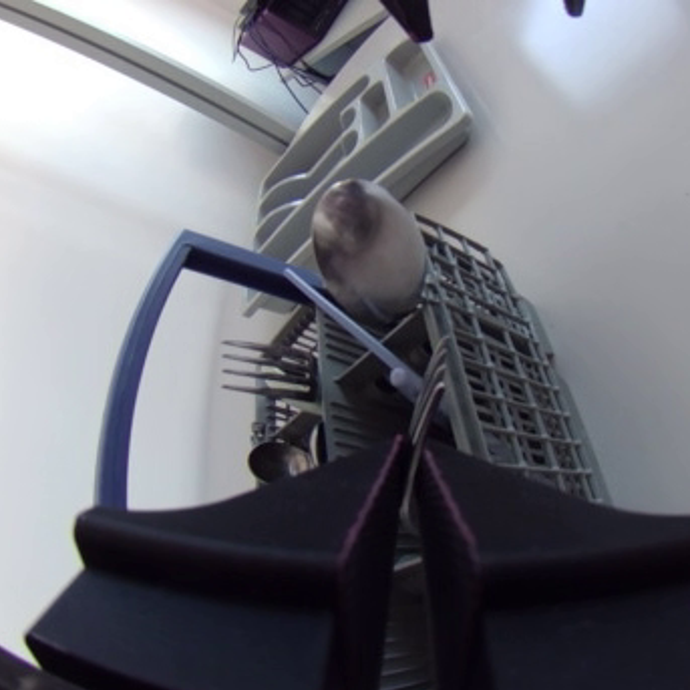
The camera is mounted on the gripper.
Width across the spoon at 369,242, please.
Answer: 0.038 m
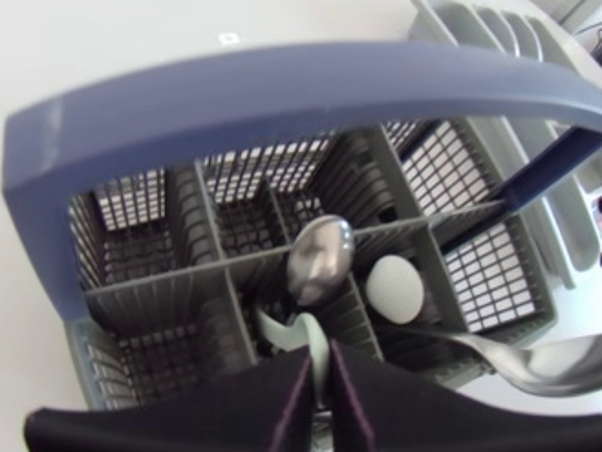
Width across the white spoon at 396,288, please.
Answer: 0.027 m
